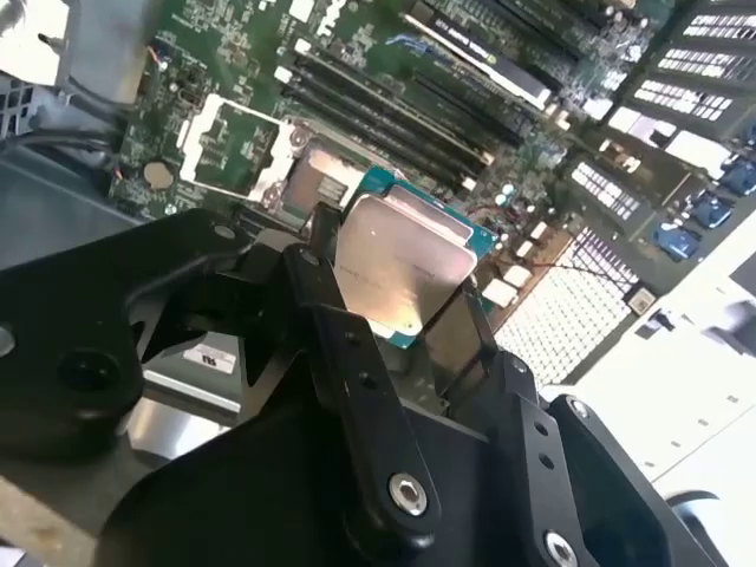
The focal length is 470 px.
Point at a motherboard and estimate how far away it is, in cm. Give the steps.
Position in the image: (272, 100)
Endpoints: (129, 124), (591, 124)
Size in the image = 591 − 129 = 462 px
Physical size ≈ 32.1 cm
Distance from the camera = focal length × physical size / size in the image = 470 × 32.1 / 462 = 32.7 cm
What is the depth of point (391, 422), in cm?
7.2
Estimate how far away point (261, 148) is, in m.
0.329
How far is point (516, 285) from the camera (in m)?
0.353
